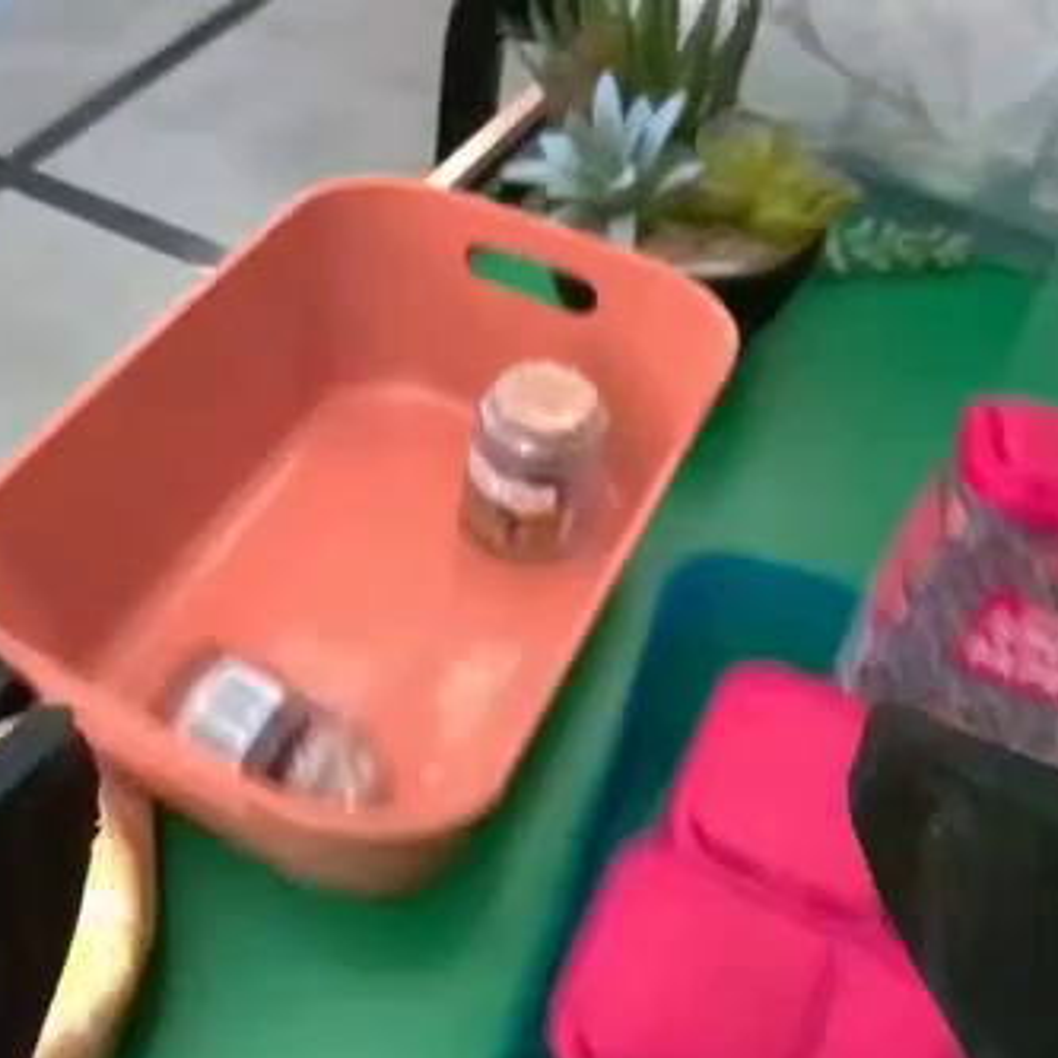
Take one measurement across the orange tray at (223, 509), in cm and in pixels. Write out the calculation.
Actual span ≈ 16.2 cm
Edges: (106, 370), (585, 628)
Apparent span = sqrt((585 - 106)^2 + (628 - 370)^2) = 544 px
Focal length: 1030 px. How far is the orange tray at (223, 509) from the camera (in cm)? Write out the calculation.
Depth = focal length * actual span / apparent span = 1030 * 16.2 / 544 = 30.7 cm
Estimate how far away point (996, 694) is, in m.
0.214
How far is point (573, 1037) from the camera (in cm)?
18.0
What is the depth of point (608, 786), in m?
0.288
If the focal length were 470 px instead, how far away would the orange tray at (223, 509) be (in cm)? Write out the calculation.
Depth = focal length * actual span / apparent span = 470 * 16.2 / 544 = 14.0 cm
